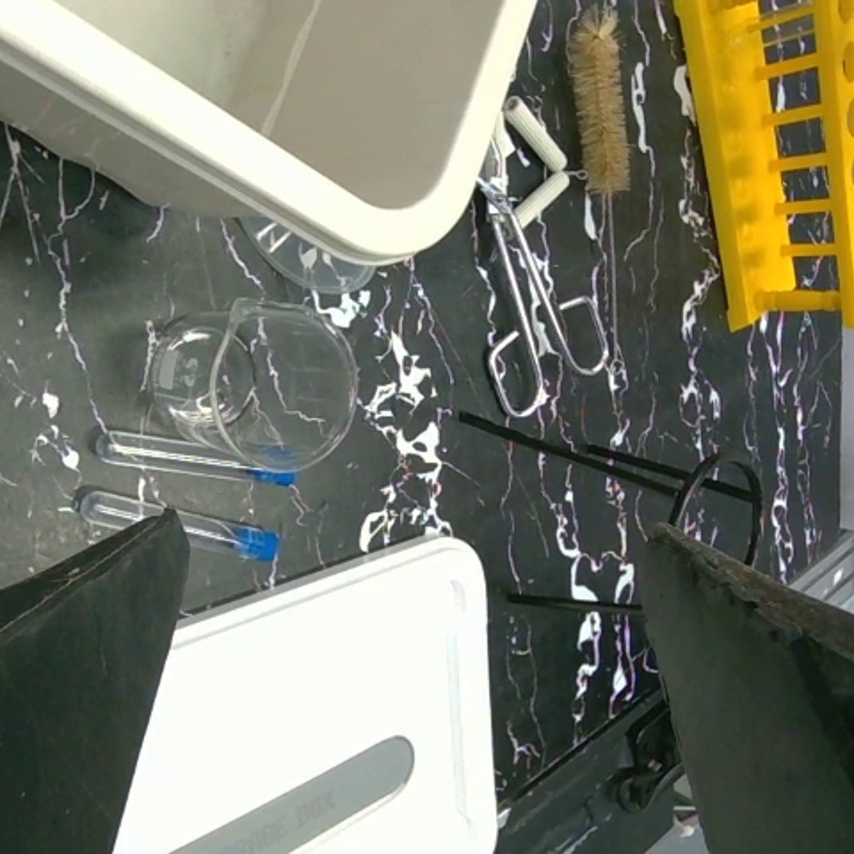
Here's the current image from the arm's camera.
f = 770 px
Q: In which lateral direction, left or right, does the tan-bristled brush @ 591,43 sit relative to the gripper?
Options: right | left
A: right
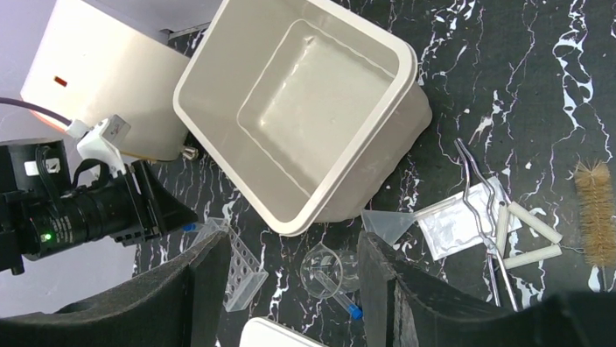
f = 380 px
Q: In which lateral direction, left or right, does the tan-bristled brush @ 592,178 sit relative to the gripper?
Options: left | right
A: right
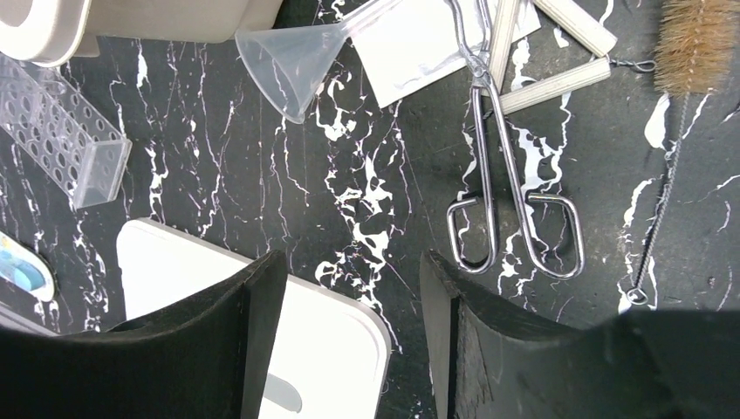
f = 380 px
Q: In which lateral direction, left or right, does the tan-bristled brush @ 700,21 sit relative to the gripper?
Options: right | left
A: right
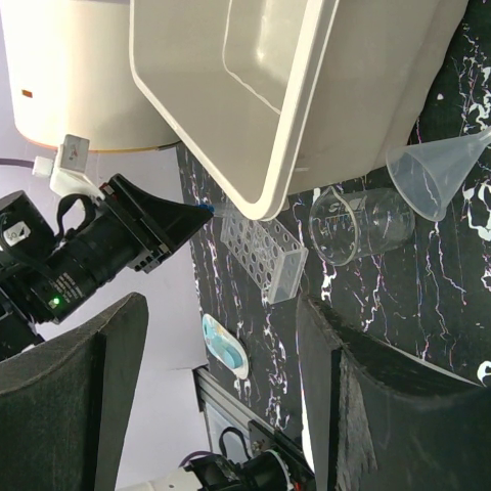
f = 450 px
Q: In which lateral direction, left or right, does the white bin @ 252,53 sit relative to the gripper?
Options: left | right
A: right
